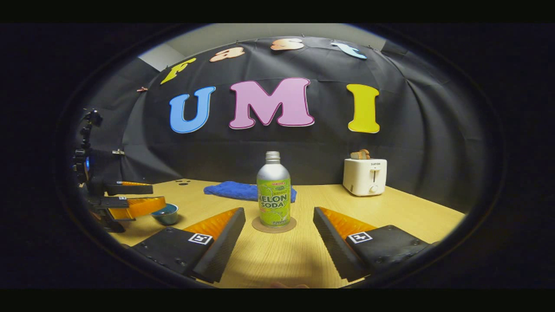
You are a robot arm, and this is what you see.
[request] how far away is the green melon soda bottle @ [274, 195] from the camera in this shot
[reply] 24.8 centimetres.
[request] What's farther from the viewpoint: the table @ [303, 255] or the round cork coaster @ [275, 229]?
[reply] The round cork coaster.
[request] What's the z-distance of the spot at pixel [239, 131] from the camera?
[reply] 58.2 centimetres.
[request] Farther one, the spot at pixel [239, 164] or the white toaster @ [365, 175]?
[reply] The spot at pixel [239, 164].
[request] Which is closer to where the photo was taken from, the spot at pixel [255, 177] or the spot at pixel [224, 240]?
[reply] The spot at pixel [224, 240].
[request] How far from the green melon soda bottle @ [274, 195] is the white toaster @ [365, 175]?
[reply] 33.8 centimetres.
